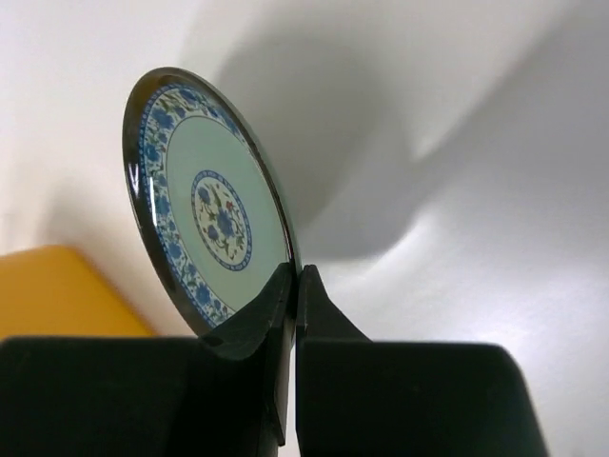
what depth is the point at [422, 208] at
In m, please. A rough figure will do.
I'd estimate 0.21 metres.
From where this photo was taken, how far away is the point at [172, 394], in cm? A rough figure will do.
Estimated at 3 centimetres.
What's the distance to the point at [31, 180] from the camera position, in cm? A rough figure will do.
Close to 41 centimetres.
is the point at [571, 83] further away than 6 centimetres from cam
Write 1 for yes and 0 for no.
1
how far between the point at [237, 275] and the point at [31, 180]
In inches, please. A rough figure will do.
Around 14 inches.
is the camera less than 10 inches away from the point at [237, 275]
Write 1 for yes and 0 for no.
1
